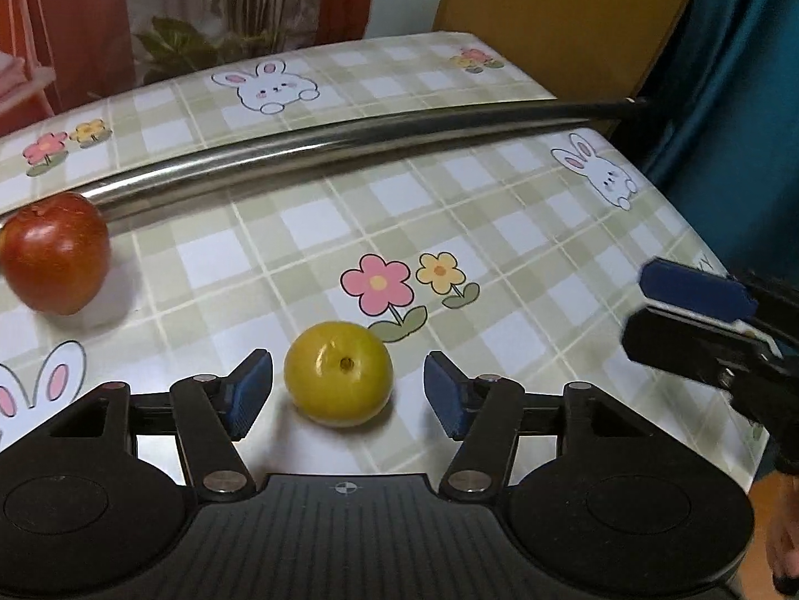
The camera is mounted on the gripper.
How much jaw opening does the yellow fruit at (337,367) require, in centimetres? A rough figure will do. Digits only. 5
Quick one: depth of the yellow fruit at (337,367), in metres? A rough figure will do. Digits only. 0.16
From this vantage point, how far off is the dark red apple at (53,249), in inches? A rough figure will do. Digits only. 6
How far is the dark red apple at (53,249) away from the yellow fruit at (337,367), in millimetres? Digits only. 139
